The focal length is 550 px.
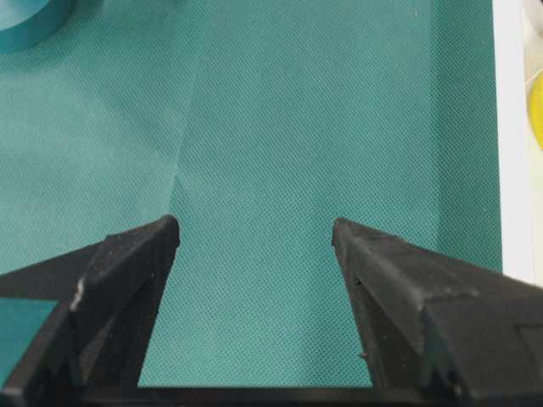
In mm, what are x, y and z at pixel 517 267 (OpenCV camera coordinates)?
(102, 23, 227)

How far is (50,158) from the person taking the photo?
0.244 m

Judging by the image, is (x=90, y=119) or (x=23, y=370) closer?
(x=23, y=370)

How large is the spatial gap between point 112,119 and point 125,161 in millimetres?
21

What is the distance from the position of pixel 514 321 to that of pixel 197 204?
173 mm

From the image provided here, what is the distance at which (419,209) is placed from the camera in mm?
241

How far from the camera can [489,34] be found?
260 mm

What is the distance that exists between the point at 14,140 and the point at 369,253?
18.7 cm

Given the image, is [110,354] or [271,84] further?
[271,84]

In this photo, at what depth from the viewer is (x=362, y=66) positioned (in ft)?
0.840

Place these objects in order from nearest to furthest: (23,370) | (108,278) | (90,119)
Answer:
1. (23,370)
2. (108,278)
3. (90,119)

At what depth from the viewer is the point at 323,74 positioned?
25.5 centimetres

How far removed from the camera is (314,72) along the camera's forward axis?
0.837 ft

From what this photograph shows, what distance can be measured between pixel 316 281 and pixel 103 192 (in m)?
0.100

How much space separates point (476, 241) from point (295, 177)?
82mm

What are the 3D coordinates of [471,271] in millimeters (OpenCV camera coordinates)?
(38, 11, 103)

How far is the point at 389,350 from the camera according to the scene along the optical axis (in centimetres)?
12.1

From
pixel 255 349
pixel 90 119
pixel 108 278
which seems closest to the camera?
pixel 108 278

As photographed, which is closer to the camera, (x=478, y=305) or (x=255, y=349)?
(x=478, y=305)

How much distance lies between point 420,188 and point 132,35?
15.0 centimetres

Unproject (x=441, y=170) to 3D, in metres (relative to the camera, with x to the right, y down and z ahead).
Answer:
(0.077, -0.018, 0.245)

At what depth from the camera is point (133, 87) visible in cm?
25.2

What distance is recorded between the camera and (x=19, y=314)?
0.083 meters
